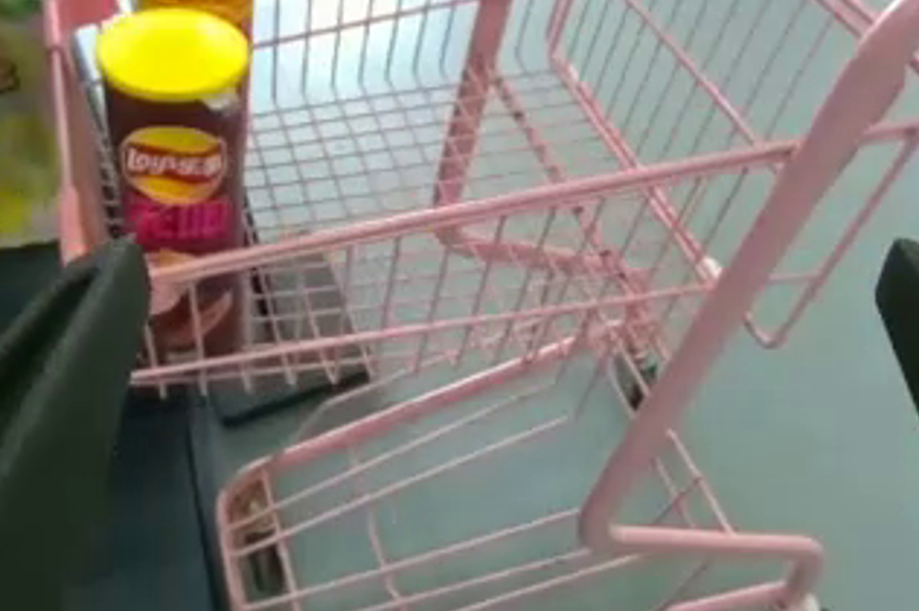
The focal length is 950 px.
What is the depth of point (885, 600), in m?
1.13
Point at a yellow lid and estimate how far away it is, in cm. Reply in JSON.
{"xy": [170, 50], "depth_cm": 43.2}
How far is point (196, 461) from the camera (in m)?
1.11
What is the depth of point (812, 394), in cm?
132.4
